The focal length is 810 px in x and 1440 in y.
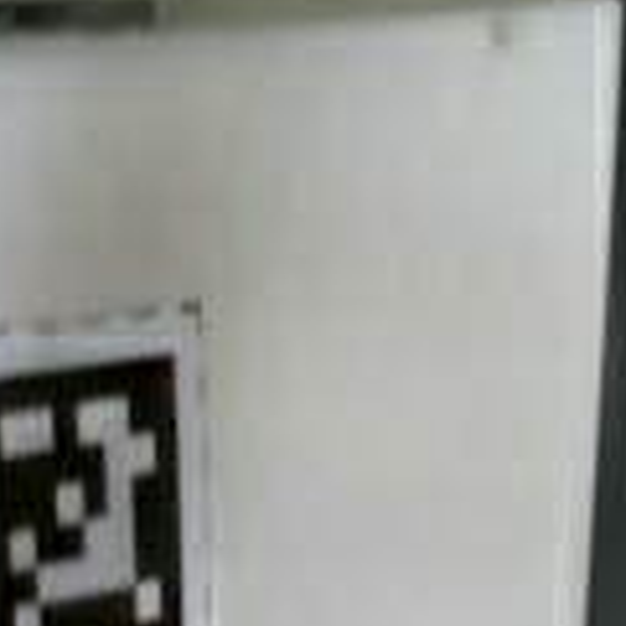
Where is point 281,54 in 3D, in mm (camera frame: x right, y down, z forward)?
(-3, -15, 82)

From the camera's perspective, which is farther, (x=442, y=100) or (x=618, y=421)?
(x=618, y=421)

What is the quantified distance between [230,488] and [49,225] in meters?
0.024

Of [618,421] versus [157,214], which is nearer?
[157,214]

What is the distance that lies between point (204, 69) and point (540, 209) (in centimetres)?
3.8

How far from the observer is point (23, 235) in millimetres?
80

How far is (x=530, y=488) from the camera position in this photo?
0.096 metres

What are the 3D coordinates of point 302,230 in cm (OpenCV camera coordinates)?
(-0.1, -0.5, 8.5)

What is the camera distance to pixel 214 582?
9.1cm

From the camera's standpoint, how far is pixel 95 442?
8.6 centimetres

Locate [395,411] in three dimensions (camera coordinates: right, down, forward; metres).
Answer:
(0.009, 0.006, 0.091)

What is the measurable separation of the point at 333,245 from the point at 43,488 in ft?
0.108

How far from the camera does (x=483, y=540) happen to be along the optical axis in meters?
0.096

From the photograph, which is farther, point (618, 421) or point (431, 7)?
point (618, 421)

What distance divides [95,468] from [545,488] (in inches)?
2.02

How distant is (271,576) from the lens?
3.61 inches

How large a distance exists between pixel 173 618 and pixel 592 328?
0.051 meters

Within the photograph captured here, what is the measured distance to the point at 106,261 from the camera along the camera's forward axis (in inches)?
3.22

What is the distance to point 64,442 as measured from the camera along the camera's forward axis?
85mm

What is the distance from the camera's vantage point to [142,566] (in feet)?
0.292
